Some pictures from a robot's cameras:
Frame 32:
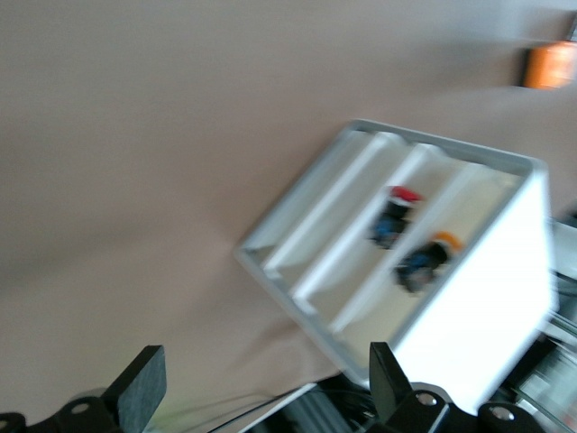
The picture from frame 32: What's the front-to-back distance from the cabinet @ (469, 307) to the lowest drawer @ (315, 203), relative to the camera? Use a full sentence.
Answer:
The additional distance from the camera to the lowest drawer @ (315, 203), beyond the cabinet @ (469, 307), is 86 mm.
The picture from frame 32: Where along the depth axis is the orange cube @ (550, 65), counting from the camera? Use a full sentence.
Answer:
The orange cube @ (550, 65) has a depth from the camera of 707 mm.
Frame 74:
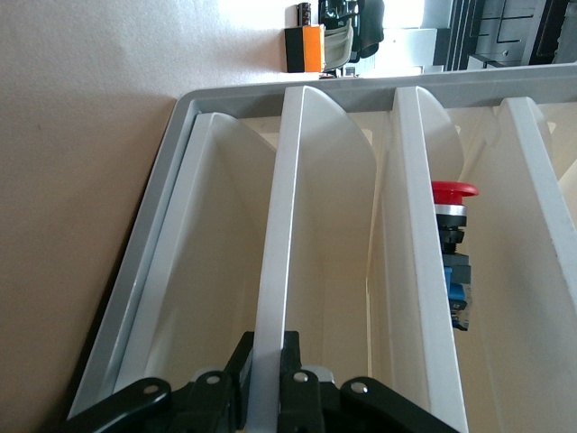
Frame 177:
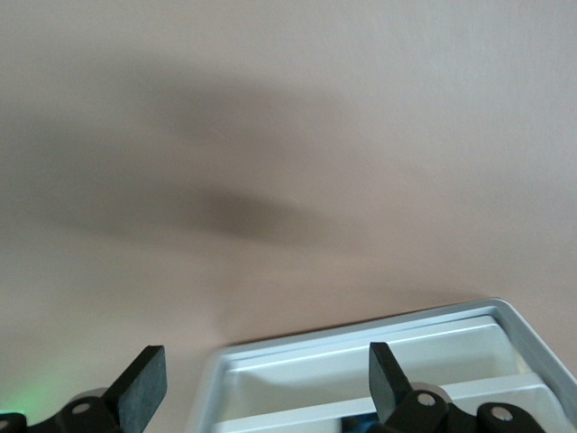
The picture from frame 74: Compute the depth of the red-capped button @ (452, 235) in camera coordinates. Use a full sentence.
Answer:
The red-capped button @ (452, 235) appears at a camera distance of 188 mm.
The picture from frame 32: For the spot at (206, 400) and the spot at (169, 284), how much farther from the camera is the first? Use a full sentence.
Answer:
Subtracting the depth of the spot at (169, 284) from that of the spot at (206, 400) gives 141 mm.
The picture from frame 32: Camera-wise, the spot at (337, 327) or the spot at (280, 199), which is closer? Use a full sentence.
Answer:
Between the spot at (280, 199) and the spot at (337, 327), the nearer to the camera turns out to be the spot at (337, 327).
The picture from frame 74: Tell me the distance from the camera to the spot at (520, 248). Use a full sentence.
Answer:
Judging by eye, the spot at (520, 248) is 191 mm from the camera.
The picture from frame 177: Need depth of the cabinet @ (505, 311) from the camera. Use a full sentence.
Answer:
The camera's distance to the cabinet @ (505, 311) comes out to 295 mm.
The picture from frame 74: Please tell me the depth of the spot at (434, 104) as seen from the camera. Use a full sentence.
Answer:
The depth at the spot at (434, 104) is 221 mm.
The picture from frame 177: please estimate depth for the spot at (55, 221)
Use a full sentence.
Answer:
Measured from the camera, the spot at (55, 221) is 302 mm away.
